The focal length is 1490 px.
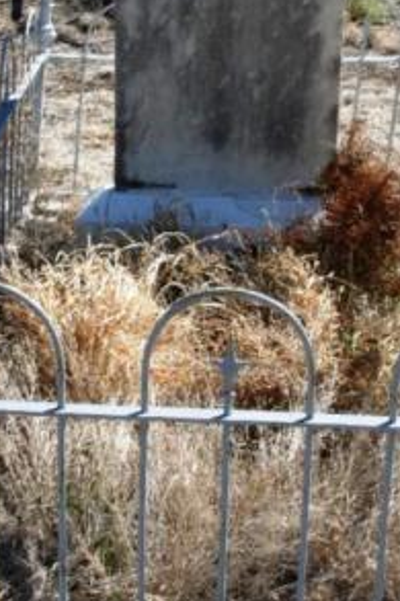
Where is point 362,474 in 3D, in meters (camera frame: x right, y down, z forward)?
(0.45, 0.48, 4.14)

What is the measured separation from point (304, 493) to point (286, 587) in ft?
2.00

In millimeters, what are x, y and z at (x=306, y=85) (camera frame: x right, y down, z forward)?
(422, -853, 5902)

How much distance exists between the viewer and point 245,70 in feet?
19.3

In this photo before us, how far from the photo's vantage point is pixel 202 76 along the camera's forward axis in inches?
232

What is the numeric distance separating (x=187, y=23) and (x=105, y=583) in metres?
2.75

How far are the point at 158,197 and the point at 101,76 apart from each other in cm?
310

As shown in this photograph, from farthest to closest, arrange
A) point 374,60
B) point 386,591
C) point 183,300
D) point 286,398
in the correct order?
point 374,60
point 286,398
point 386,591
point 183,300

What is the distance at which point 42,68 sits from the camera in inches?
252

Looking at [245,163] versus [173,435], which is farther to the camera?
[245,163]

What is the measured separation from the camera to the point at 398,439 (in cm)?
413

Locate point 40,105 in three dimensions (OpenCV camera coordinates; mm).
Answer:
(-716, -872, 6660)

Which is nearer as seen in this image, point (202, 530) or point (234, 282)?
point (202, 530)

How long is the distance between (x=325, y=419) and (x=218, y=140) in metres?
3.00

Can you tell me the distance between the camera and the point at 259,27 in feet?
19.0

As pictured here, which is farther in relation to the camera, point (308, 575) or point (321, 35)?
point (321, 35)

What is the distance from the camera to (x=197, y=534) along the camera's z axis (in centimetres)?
376

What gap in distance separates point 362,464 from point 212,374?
0.58 metres

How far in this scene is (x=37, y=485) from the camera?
402 centimetres

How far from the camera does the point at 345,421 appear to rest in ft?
10.3

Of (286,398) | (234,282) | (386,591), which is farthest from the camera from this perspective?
(234,282)

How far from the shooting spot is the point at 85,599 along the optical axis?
148 inches

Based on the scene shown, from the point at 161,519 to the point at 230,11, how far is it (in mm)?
2613
